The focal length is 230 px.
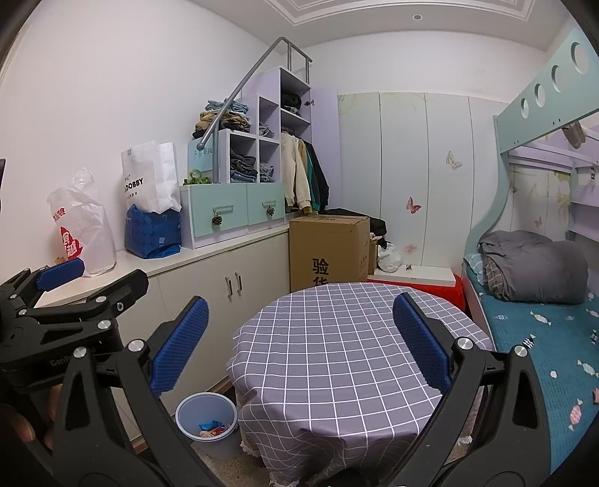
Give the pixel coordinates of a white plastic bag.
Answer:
(84,227)

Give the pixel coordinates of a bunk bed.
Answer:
[538,307]

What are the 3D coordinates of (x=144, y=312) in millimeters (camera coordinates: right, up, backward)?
(-562, -296, -652)

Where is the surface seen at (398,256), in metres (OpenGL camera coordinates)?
(0.779, -0.208, -1.714)

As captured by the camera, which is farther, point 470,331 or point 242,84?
point 242,84

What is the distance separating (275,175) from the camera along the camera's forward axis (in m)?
1.56

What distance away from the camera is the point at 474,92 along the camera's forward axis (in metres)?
1.25

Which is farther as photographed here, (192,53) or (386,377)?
(192,53)

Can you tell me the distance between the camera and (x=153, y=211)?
0.81 meters

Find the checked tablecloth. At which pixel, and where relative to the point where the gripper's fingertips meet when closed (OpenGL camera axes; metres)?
(344, 345), offset (0.090, -0.204, -0.309)

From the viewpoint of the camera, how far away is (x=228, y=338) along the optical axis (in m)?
1.05

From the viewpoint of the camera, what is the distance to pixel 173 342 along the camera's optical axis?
0.237 feet

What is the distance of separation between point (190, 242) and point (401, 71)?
2.08 meters

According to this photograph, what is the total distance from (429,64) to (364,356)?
220.2 cm

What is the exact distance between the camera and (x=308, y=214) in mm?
1659

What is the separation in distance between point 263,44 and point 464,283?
2818 mm

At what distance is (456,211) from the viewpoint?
1.54m

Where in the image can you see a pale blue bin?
(206, 420)

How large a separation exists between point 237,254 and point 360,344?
31.52 inches

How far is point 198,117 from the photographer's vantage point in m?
1.29

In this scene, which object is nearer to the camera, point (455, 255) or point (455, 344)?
point (455, 344)
